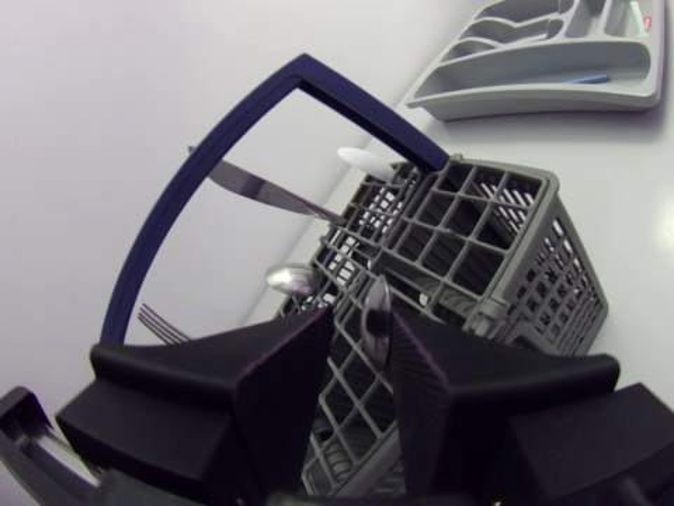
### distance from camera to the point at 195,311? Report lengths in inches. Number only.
25.6

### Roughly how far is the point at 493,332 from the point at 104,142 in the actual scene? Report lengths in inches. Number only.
27.7

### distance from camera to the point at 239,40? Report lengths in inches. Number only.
20.6

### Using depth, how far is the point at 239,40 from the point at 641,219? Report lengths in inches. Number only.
27.4

